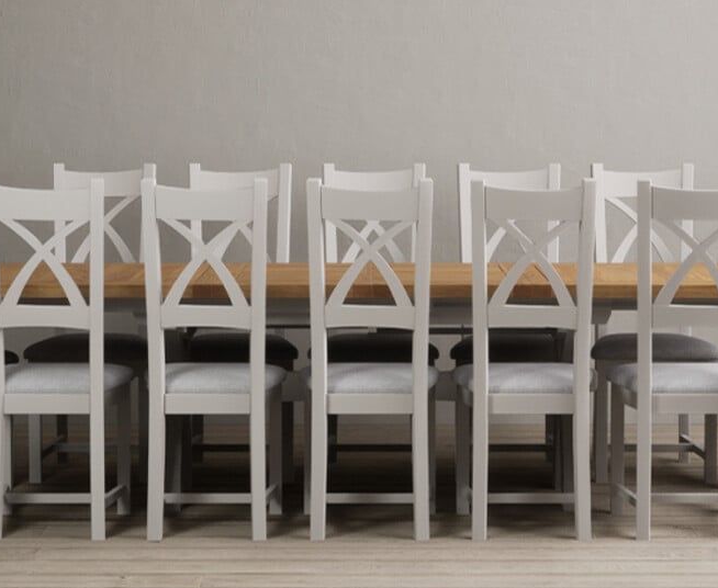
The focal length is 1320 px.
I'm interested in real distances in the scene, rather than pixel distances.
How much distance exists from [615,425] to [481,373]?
2.15 ft

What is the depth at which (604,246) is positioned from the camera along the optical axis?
5602 millimetres

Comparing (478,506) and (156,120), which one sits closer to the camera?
(478,506)

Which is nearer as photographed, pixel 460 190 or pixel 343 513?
pixel 343 513

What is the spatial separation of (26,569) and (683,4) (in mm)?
3958

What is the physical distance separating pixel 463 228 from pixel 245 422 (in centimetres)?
155

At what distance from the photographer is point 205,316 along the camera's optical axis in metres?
4.04

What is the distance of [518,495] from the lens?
169 inches

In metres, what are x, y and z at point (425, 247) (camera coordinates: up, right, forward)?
(0.14, 0.20, 4.00)

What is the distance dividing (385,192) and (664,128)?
2.57m

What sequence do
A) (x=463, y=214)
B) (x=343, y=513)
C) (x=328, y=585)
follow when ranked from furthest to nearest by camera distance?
(x=463, y=214) → (x=343, y=513) → (x=328, y=585)

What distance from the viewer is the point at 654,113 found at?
611 centimetres

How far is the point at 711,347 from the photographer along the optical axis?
490 centimetres

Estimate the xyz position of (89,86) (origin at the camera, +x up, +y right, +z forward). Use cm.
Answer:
(96, -125, 612)

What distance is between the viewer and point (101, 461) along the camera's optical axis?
416 centimetres

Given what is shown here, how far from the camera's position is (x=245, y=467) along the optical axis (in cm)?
529

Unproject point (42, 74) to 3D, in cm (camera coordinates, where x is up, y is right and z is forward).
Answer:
(102, -146, 612)

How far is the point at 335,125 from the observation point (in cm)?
614

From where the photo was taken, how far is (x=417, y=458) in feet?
13.6

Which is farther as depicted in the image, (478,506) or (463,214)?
(463,214)

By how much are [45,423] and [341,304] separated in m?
2.52

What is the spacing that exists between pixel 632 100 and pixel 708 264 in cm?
222

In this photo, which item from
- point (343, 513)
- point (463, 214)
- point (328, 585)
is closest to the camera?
point (328, 585)
